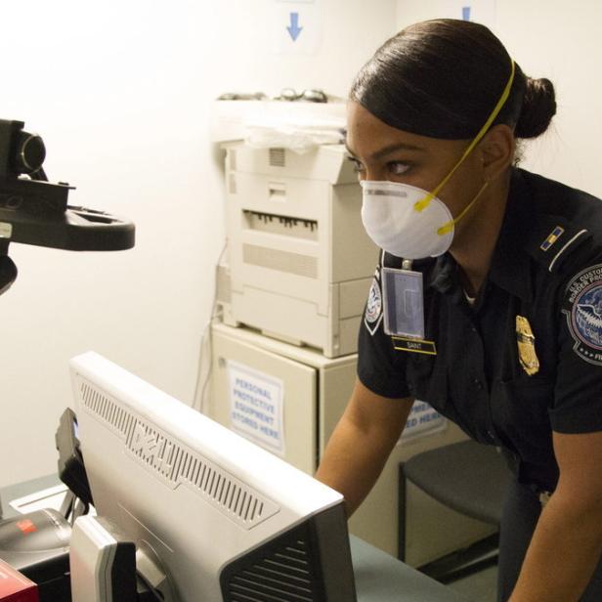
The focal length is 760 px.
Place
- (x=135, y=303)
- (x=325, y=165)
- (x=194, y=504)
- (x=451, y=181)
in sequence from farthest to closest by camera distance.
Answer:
(x=135, y=303)
(x=325, y=165)
(x=451, y=181)
(x=194, y=504)

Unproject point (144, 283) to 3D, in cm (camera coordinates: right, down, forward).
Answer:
(-50, -5, 243)

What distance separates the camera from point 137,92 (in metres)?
2.32

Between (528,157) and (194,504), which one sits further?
(528,157)

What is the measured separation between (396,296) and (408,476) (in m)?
1.16

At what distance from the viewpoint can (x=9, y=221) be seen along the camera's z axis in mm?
678

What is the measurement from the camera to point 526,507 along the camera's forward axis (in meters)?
1.31

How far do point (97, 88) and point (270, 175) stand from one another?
567 millimetres

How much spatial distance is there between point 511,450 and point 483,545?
168 cm

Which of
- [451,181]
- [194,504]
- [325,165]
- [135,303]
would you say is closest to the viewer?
[194,504]

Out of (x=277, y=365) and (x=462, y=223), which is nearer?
(x=462, y=223)

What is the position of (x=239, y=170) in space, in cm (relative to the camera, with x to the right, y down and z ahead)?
(-19, -40, 237)

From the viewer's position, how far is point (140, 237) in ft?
7.88

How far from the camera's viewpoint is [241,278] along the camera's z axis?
2426mm

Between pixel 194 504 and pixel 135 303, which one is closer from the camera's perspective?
pixel 194 504

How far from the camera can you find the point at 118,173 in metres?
2.32

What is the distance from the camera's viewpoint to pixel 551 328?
103cm

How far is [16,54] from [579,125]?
1.66 meters

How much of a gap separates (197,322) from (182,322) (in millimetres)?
60

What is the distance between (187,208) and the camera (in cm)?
249

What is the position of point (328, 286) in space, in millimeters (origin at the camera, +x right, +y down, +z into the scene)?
(78, -40, 2139)

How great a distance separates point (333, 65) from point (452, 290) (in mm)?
1742

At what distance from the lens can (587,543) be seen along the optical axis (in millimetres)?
1000
